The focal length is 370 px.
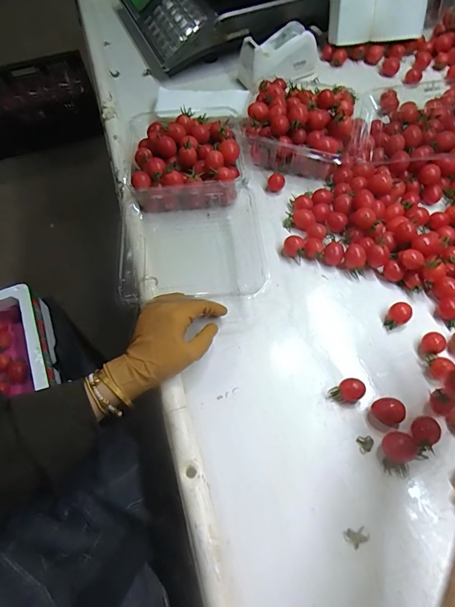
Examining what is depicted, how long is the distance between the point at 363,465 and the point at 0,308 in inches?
24.64

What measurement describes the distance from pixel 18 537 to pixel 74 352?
423 millimetres

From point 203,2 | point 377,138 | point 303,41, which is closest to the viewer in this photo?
point 377,138

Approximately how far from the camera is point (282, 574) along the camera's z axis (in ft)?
1.113

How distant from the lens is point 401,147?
21.77 inches

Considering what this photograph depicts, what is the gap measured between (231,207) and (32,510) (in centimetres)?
43.7

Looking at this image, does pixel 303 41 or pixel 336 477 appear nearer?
pixel 336 477

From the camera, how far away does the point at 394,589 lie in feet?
1.070

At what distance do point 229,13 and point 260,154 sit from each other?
279mm

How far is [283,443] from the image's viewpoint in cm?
39.4

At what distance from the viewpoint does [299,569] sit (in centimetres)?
34.0

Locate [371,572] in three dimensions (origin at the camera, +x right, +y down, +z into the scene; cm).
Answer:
(12.9, 24.1, 33.4)

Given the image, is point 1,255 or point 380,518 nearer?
point 380,518

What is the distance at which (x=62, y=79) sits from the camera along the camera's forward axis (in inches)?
60.39

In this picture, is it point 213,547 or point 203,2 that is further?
point 203,2

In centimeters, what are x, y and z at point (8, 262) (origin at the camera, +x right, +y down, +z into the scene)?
(-97.6, -18.3, 165.9)

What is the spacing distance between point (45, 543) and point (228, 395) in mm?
238

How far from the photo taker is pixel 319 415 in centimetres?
40.5

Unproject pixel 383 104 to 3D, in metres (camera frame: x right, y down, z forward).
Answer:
(0.262, -0.333, 0.623)

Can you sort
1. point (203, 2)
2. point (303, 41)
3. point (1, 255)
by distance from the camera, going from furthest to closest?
point (1, 255) > point (203, 2) > point (303, 41)

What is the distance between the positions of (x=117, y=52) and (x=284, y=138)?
1.320ft

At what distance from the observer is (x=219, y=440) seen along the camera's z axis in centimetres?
39.6

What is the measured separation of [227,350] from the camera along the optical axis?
445 millimetres
